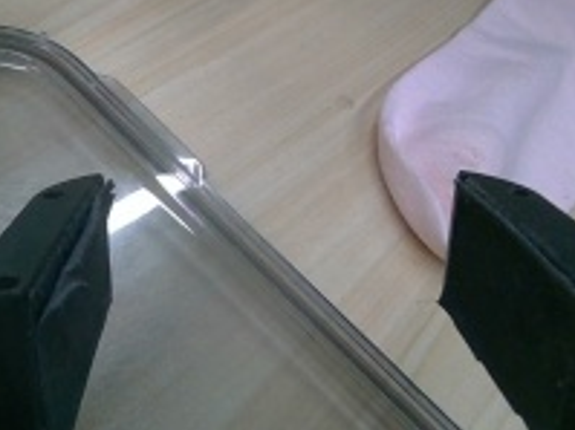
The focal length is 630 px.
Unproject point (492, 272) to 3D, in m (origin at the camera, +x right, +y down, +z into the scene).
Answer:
(0.028, 0.008, 0.091)

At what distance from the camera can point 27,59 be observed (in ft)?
0.554

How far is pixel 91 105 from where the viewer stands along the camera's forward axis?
0.170 metres

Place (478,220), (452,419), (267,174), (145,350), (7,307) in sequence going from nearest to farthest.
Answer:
(7,307)
(478,220)
(145,350)
(452,419)
(267,174)

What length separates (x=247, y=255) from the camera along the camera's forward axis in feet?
0.546

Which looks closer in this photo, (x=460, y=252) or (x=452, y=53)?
(x=460, y=252)

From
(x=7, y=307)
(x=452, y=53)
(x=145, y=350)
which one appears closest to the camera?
(x=7, y=307)

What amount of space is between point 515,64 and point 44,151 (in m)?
0.186

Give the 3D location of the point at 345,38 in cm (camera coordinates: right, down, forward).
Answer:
(2.1, -6.4, 22.8)

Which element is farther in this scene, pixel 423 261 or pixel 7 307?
pixel 423 261

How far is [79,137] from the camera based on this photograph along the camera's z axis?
0.539ft

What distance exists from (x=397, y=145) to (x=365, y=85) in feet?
0.106

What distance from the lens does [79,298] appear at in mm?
81

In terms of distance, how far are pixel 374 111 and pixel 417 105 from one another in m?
0.014

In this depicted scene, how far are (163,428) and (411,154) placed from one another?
0.112 metres

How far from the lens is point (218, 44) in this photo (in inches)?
7.99

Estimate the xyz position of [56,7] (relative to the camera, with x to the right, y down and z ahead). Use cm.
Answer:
(-7.2, -6.5, 18.5)

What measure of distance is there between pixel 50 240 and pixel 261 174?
11.1 cm

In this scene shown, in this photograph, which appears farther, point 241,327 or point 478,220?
point 241,327

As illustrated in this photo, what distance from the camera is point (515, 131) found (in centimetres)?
23.1

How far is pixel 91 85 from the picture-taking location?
0.559 feet

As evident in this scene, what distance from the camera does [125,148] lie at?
168 mm
